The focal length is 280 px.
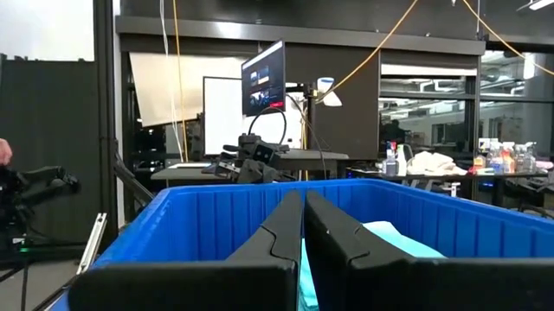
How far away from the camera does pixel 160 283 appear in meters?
0.034

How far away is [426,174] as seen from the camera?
7.982ft

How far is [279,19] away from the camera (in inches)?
117.41

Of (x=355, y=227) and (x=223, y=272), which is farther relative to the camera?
(x=355, y=227)

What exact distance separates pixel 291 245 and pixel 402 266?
0.090ft

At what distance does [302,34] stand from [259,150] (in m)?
2.683

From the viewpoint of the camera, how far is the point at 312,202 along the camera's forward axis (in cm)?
9.0

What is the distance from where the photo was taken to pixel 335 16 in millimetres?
3032

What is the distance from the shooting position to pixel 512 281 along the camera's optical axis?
0.113 ft

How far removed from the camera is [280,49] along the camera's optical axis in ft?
4.341

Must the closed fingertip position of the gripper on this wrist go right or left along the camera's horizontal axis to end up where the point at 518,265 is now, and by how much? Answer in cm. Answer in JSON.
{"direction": "right", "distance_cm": 1.9}

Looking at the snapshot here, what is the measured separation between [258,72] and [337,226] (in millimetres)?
1537

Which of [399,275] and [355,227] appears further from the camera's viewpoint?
[355,227]

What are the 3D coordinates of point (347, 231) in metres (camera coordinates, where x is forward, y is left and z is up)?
(0.069, -0.017, -0.019)

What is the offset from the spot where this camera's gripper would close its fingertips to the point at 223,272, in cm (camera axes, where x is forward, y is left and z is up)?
(-7.6, 1.7, 0.5)

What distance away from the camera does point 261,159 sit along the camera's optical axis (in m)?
0.646

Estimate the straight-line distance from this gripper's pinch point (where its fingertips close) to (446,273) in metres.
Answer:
0.076

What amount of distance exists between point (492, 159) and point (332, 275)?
3143 mm

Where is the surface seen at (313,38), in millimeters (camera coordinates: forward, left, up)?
(2988, -390, 1266)

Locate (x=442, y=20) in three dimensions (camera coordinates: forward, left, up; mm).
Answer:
(3124, -1862, 1538)

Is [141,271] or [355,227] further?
[355,227]

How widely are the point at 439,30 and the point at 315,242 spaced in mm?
3831

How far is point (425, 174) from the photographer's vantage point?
7.872 ft

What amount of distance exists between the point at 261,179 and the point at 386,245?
0.522 metres
